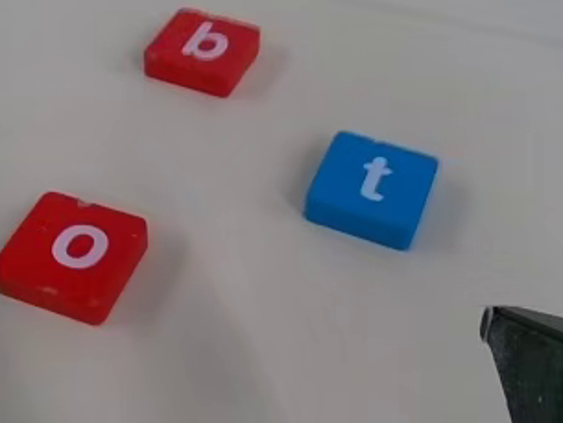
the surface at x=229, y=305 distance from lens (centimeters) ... 18.7
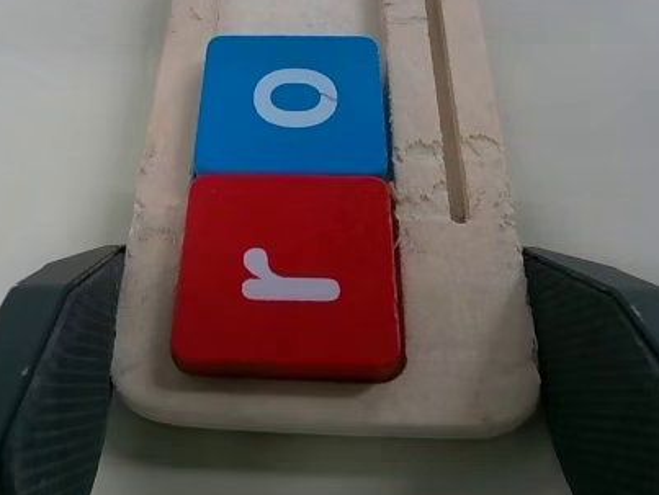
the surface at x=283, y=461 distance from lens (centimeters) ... 9.5
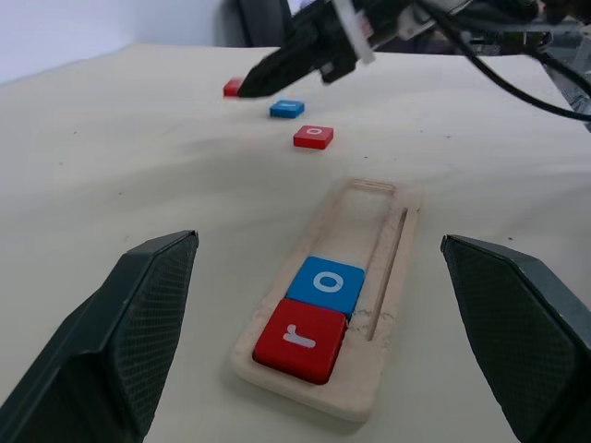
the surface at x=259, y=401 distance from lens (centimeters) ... 14.0
